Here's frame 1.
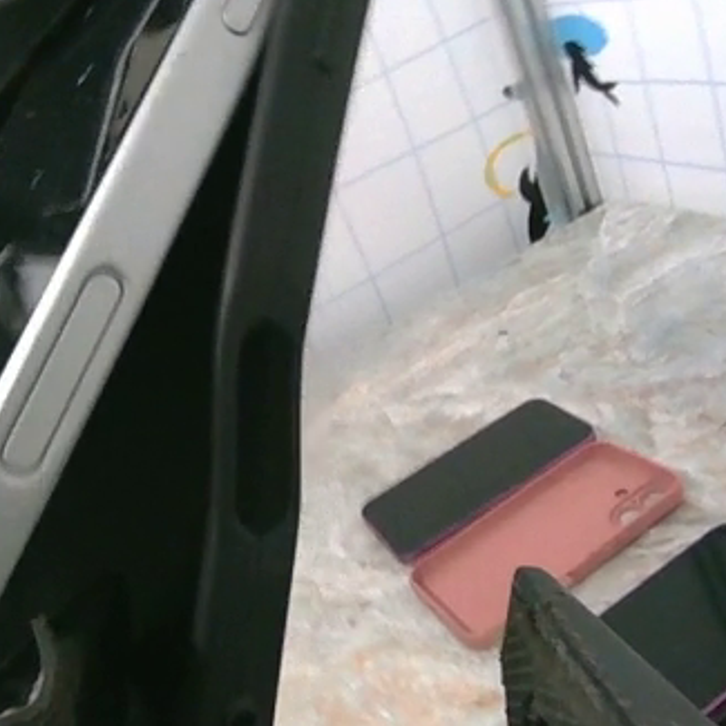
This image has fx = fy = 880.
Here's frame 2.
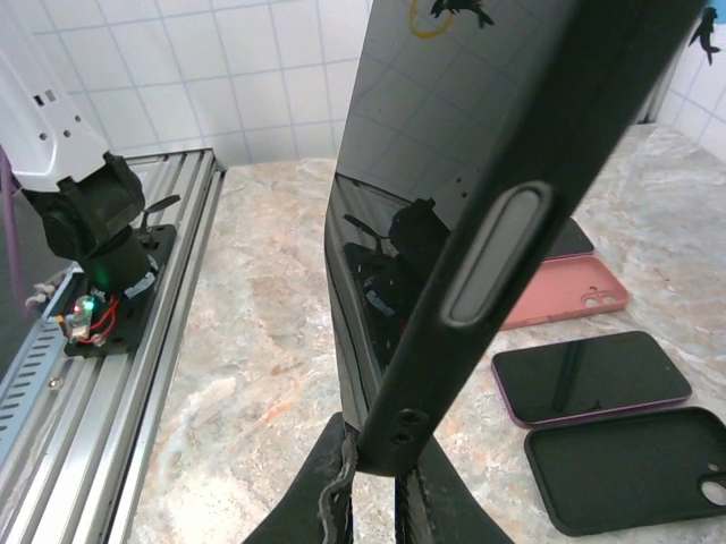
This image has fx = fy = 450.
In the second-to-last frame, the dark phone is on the right.
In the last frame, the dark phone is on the right.
